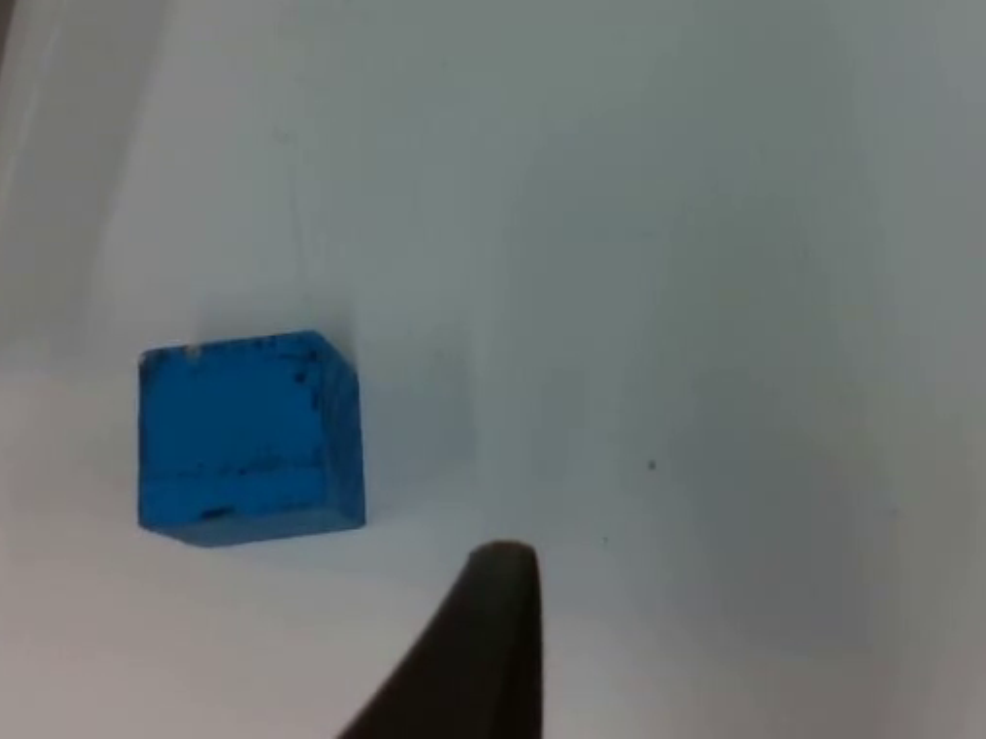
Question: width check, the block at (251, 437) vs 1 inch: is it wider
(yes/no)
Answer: yes

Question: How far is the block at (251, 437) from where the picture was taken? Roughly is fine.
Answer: around 13 inches

